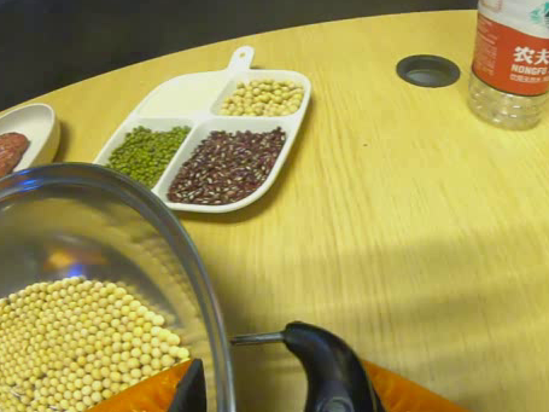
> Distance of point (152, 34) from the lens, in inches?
roughly 16.5 inches
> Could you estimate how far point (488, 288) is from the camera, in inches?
roughly 6.5 inches
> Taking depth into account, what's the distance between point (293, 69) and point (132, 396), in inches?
roughly 12.8 inches
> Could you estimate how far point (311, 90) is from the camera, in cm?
roughly 31.2 centimetres
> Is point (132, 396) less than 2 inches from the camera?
no
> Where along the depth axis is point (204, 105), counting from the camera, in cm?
roughly 31.0 centimetres
